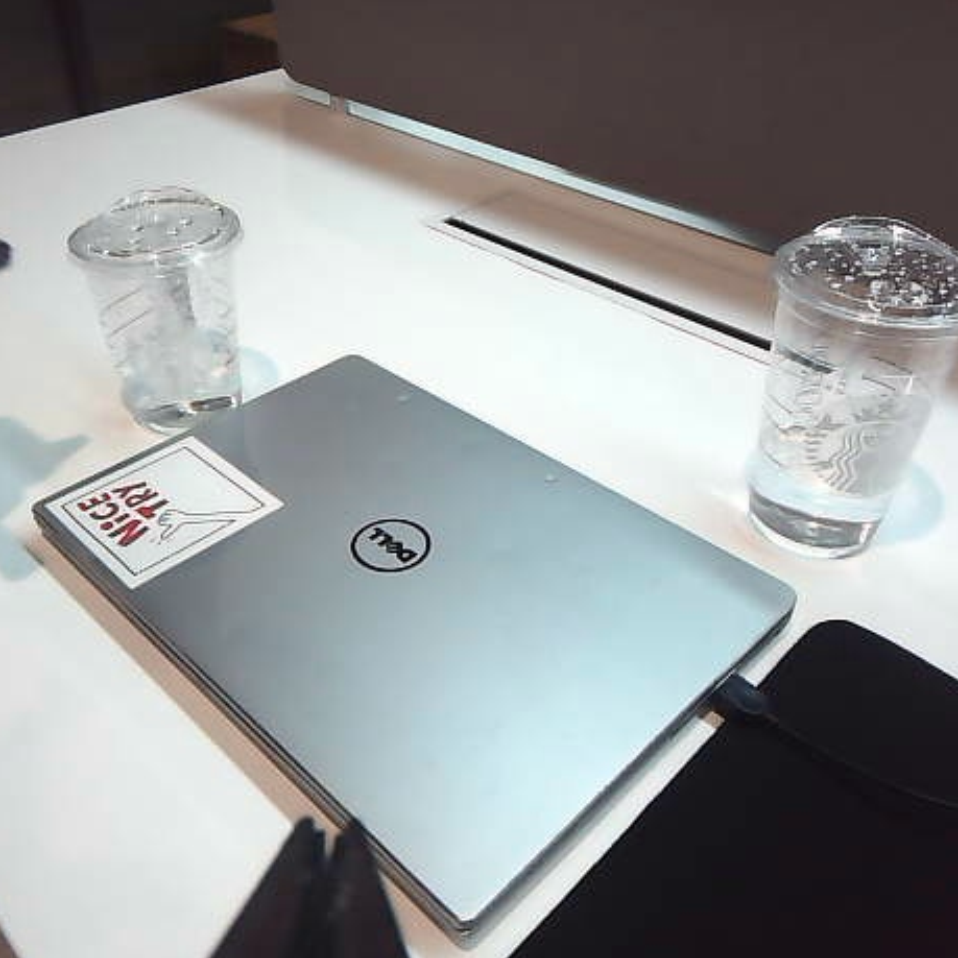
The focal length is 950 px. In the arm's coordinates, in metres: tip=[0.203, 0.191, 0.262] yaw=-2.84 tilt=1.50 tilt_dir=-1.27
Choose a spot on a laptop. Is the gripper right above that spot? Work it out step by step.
Laptop: at (449, 631)
Where the gripper would land: below the image
Offset right in the image ≈ 0.020 m
Offset up in the image ≈ 0.257 m
Image right, in the arm's axes = (cos(yaw), sin(yaw)) = (cos(-2.84), sin(-2.84)) = (-0.955, -0.297)
Image up, in the arm's axes = (-sin(yaw), cos(yaw)) = (0.297, -0.955)
Move = offset right × image right + offset up × image up = 0.020 × (-0.955, -0.297) + 0.257 × (0.297, -0.955) = (0.057, -0.251) m
New position = tip + move = (0.203, 0.191) + (0.057, -0.251) = (0.260, -0.060) m
Length of the move = √(0.057² + (-0.251)²) = 0.257 m
Lined up (within 0.02 m)? 0.257 ≥ 0.02, so no
